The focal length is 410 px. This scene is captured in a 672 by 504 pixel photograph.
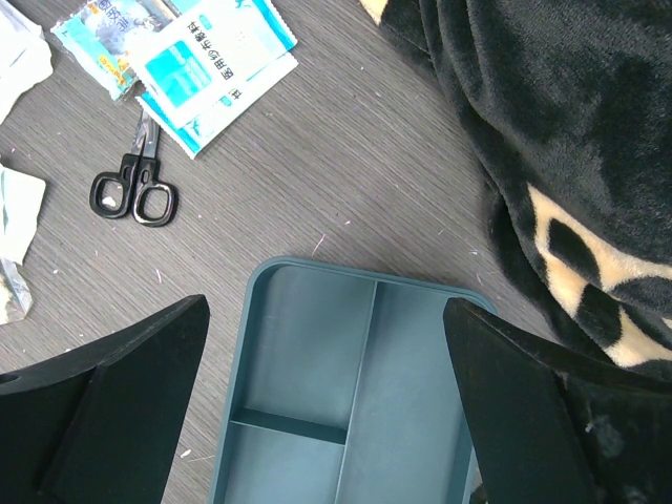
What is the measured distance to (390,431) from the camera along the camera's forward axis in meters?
0.274

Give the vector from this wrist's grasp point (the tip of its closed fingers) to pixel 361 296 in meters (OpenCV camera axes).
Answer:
(0.023, 0.009, 0.129)

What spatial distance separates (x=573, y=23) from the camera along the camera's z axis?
0.530 ft

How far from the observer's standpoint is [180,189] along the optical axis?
0.289 meters

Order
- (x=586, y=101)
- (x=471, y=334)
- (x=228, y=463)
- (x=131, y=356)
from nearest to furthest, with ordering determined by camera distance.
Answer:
1. (x=131, y=356)
2. (x=471, y=334)
3. (x=586, y=101)
4. (x=228, y=463)

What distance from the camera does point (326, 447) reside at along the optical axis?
0.275m

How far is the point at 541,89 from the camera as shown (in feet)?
0.612

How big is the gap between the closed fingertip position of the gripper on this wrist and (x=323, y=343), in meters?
0.136

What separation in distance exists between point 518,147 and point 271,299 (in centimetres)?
17.6

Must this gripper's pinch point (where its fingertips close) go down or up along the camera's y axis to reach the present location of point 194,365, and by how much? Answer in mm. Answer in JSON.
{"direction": "down", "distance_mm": 19}

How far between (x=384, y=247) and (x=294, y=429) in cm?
13.4

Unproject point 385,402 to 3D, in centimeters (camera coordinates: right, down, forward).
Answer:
(3.7, 9.7, 27.5)

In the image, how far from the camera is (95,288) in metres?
0.290

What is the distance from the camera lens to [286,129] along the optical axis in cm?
28.6

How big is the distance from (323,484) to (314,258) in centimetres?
15.2

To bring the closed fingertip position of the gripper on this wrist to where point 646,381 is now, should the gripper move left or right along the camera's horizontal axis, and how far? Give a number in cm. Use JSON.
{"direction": "right", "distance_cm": 5.9}

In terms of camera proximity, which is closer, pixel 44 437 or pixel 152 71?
pixel 44 437

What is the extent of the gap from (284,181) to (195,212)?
0.066m

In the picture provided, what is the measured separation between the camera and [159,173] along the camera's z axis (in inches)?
11.42

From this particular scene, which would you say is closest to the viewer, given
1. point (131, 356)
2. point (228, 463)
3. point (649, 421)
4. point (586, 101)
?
point (649, 421)

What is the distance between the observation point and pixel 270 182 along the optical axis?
0.937 feet

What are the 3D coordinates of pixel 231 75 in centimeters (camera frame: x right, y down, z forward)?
(-6.8, -12.4, 28.0)

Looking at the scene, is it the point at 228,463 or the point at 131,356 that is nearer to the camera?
the point at 131,356

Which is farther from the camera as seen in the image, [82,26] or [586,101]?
[82,26]

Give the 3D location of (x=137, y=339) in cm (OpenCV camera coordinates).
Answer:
(-4.7, 2.0, 10.1)

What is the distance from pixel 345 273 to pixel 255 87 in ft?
0.469

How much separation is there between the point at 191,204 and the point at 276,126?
80mm
